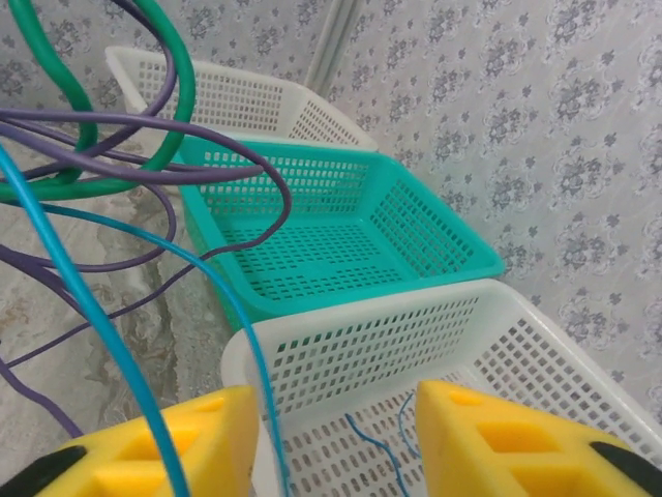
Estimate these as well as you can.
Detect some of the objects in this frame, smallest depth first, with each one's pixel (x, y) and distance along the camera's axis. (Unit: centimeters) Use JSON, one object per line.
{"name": "purple cable", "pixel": [68, 425], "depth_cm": 27.8}
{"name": "white plastic basket", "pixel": [361, 359], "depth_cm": 35.4}
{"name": "teal plastic basket", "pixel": [360, 226], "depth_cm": 63.0}
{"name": "white plastic basket", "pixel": [239, 104], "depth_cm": 70.6}

